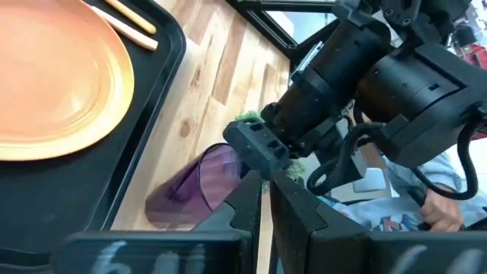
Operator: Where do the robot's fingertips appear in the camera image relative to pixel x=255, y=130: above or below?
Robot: below
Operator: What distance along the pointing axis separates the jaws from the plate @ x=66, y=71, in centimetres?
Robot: 25.4 cm
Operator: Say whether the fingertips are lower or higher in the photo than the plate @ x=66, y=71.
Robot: lower
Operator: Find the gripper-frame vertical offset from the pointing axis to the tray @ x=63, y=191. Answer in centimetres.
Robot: 10.8 cm down
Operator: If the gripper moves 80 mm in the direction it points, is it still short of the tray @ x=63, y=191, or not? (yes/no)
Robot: yes
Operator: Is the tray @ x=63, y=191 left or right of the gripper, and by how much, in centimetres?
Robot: 23.5 cm to the left
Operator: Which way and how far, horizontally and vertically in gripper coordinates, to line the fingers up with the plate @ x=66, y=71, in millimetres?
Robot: 259 mm to the left, 29 mm up
